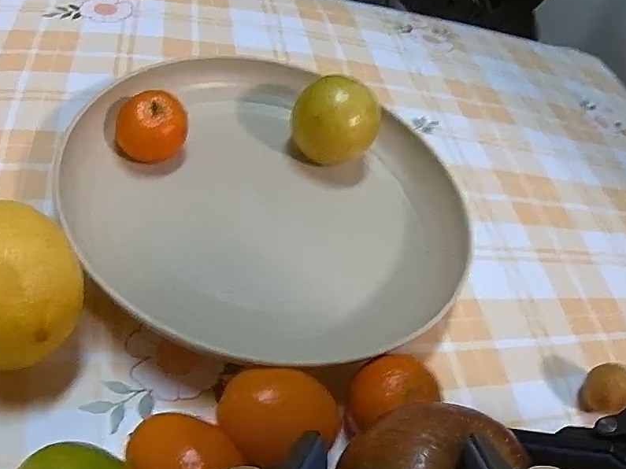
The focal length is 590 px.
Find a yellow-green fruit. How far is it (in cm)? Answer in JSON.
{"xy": [335, 120], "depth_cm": 27.9}
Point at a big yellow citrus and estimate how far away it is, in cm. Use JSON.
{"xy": [7, 285], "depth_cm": 15.5}
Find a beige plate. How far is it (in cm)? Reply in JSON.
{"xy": [279, 278], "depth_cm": 25.5}
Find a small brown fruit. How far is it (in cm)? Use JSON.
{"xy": [609, 386], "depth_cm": 27.0}
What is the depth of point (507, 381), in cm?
27.5
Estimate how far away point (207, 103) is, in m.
0.294
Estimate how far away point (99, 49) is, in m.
0.305
